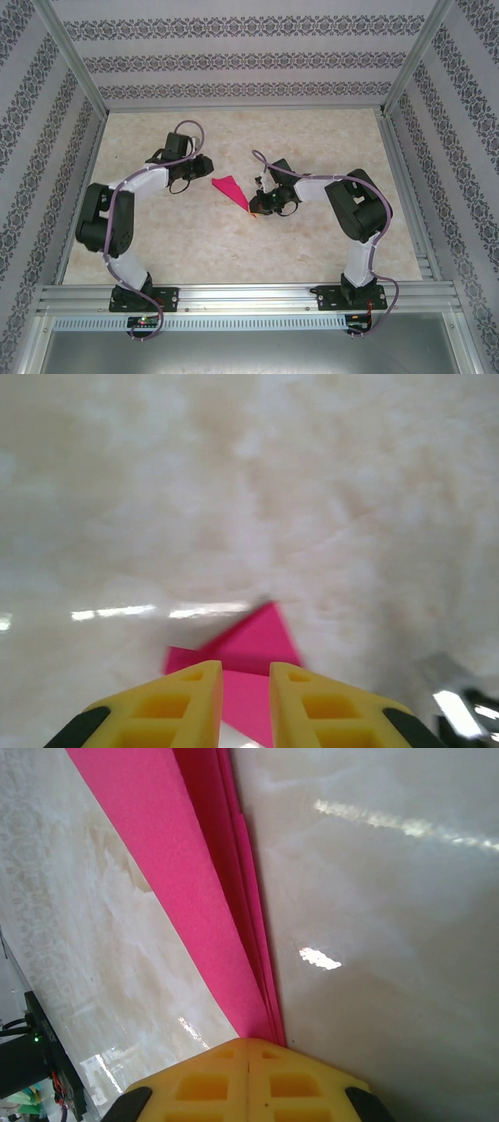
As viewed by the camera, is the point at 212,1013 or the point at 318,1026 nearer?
the point at 318,1026

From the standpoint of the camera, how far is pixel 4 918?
446 mm

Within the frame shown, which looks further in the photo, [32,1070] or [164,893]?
[32,1070]

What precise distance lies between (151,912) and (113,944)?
5.0 centimetres

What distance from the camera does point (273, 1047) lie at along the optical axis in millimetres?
83

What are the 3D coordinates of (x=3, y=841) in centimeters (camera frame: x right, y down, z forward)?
(-24.5, -9.7, 30.1)

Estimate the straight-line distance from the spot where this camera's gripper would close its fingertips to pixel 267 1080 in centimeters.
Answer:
2.7

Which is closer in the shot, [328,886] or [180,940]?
[328,886]

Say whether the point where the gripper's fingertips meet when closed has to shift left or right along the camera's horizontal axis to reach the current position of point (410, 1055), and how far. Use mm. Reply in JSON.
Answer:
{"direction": "right", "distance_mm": 30}

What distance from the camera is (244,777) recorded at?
2.75 inches

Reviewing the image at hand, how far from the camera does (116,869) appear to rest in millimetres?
130

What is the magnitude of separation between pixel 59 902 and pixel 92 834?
9.5 cm

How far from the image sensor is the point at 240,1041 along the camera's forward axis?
0.086m

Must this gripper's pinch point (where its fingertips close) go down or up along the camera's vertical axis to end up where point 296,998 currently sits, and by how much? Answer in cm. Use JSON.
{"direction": "up", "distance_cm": 2.1}

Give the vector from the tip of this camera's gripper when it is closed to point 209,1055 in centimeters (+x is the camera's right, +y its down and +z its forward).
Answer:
(-1.1, -0.5, -1.5)

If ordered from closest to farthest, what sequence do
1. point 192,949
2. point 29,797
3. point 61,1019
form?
point 192,949 → point 29,797 → point 61,1019

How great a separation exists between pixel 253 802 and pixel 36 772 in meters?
0.177

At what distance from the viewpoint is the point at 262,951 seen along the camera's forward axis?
2.94 inches

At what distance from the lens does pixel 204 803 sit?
0.222 feet

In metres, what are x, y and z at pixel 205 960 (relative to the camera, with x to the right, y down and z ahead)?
(-0.013, 0.007, 0.090)

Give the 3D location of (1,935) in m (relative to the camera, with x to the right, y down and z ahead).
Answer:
(-0.424, -0.005, 0.517)

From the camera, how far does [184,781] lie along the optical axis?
68 mm

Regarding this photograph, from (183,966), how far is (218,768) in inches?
2.61

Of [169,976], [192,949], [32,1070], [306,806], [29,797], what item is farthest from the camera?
[32,1070]

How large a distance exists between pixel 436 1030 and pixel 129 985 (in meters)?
0.136

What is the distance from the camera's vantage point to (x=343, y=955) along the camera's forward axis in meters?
0.063

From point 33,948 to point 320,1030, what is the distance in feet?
1.184
